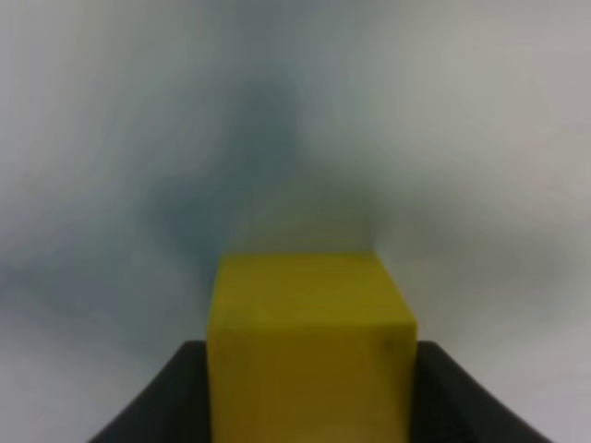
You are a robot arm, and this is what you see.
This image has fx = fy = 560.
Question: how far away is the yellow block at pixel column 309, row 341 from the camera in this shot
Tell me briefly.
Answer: About 10.9 cm from the camera.

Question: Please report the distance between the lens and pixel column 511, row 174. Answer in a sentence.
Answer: It's 14.9 cm away.

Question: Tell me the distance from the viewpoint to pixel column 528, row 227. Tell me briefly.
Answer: Depth: 15.4 cm.

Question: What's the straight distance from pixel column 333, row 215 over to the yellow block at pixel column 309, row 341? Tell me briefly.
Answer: Approximately 4.9 cm.

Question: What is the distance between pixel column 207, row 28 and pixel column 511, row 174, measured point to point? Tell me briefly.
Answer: Straight line: 8.6 cm.

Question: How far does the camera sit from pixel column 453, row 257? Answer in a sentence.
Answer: That's 15.5 cm.

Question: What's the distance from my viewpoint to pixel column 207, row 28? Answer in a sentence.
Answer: It's 13.7 cm away.

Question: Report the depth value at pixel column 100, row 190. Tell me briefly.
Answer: 14.7 cm or so.

